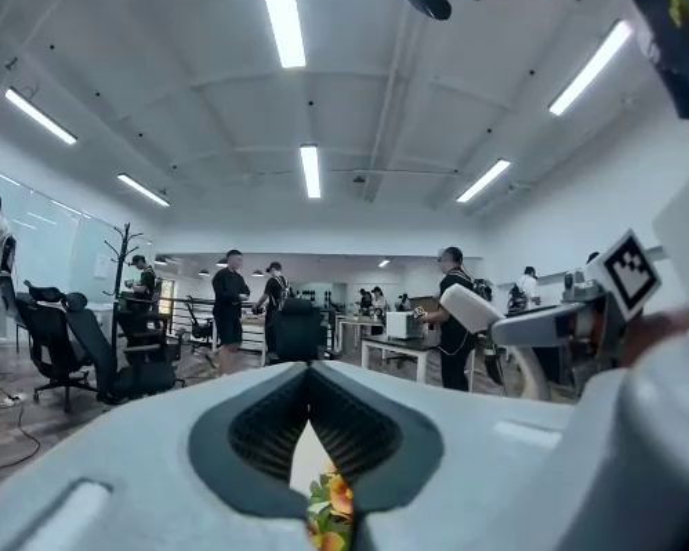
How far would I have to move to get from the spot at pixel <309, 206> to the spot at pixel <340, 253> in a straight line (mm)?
approximately 1279 millimetres

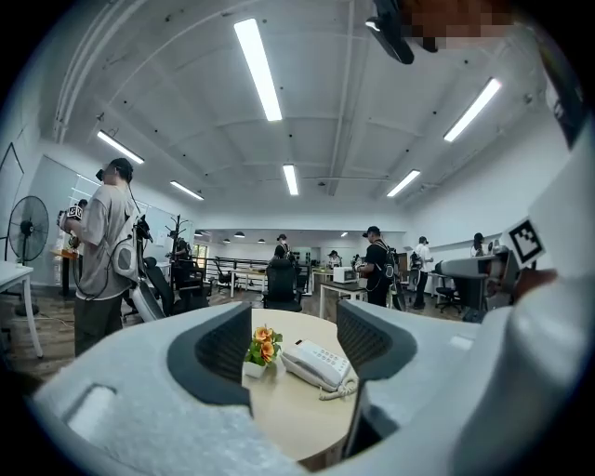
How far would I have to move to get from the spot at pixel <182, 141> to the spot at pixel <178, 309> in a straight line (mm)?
approximately 3659 millimetres

